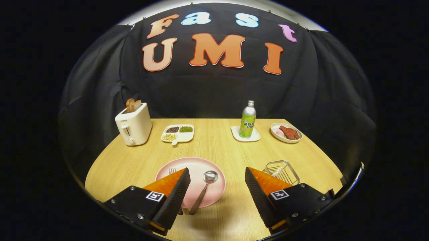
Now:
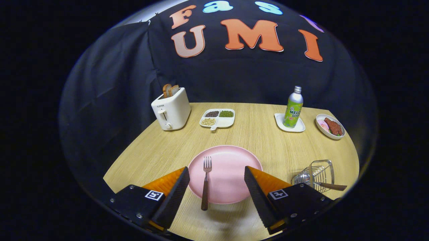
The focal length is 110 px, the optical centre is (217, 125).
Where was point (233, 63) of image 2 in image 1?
[194, 79]
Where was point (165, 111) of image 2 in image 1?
[128, 126]
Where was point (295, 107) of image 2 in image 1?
[248, 120]
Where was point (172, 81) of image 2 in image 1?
[134, 95]
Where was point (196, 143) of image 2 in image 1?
[160, 157]
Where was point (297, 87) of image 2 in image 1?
[250, 101]
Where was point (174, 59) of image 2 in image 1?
[139, 72]
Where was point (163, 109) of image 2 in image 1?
[126, 124]
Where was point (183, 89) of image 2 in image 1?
[145, 104]
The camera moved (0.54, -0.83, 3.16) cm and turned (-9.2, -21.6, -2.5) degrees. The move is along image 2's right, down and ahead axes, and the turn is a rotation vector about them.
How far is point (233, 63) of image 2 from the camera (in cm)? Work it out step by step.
Same point in image 1: (194, 79)
Lens distortion: too large to triangulate
Estimated depth ≈ 56.5 cm
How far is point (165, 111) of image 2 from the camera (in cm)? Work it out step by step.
Same point in image 1: (128, 126)
Lens distortion: too large to triangulate
Estimated depth ≈ 41.1 cm
